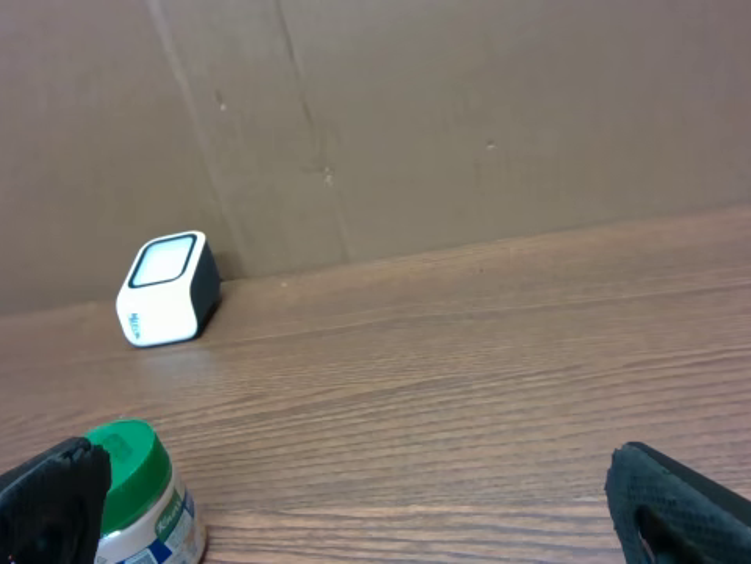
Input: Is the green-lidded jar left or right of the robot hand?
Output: left
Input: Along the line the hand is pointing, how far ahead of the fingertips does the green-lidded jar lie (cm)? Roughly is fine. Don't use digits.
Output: eleven centimetres
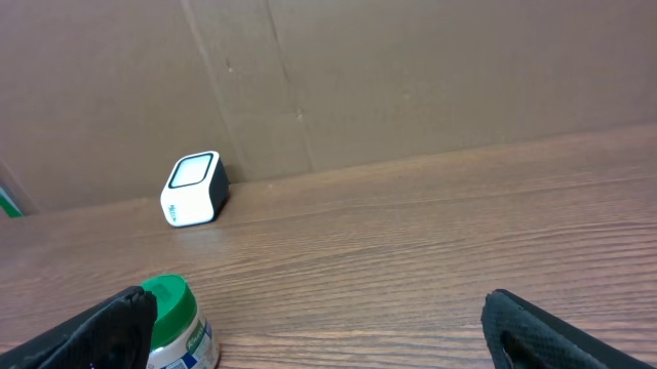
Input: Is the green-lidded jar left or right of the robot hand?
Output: left
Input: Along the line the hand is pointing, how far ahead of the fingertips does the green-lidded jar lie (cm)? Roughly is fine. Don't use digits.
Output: eleven centimetres
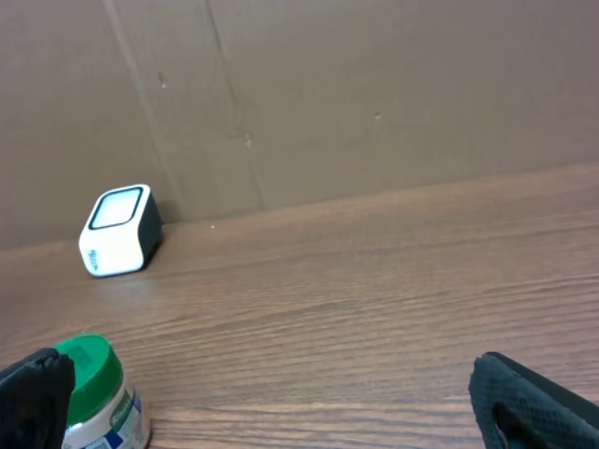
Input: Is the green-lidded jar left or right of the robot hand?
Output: left
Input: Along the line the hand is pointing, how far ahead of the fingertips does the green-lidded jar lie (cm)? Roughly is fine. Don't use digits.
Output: eleven centimetres
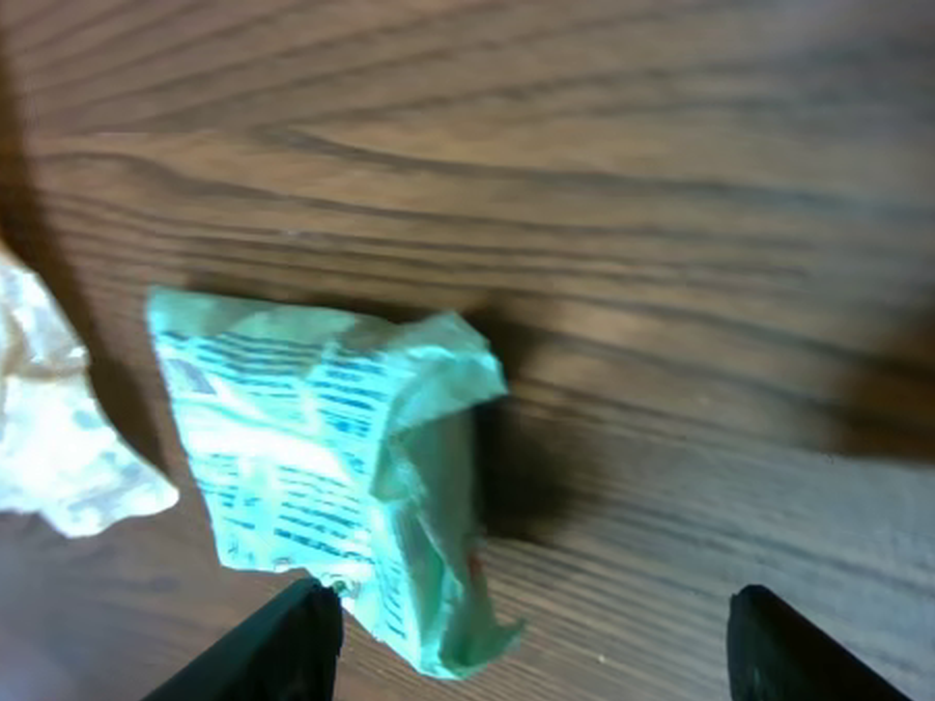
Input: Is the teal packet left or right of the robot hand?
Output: left
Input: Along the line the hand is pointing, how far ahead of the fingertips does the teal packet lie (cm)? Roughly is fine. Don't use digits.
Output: four centimetres
